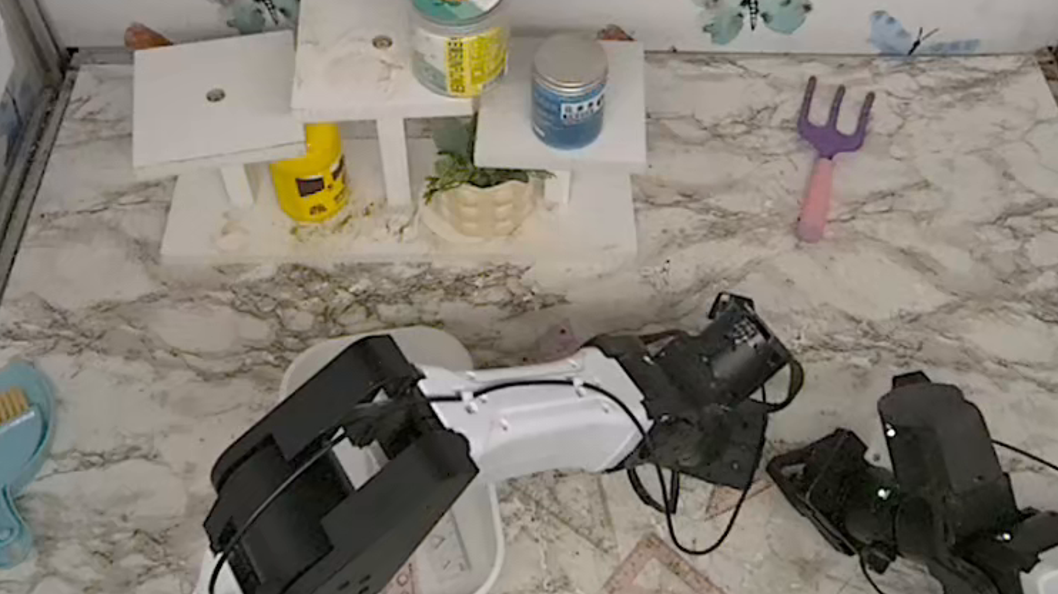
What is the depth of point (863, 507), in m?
0.78
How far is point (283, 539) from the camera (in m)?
0.52
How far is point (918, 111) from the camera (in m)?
1.19
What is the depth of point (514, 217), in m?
1.04
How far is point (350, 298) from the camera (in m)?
1.03
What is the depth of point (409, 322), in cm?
101.9
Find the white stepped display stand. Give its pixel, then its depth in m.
(314, 136), 0.979 m
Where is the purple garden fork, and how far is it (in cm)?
(830, 138), 116.4 cm
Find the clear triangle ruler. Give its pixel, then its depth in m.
(582, 499), 0.908 m
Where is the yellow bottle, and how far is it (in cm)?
(312, 185), 102.5 cm
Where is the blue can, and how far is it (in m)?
(569, 70), 0.898 m
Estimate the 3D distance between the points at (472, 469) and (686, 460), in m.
0.33
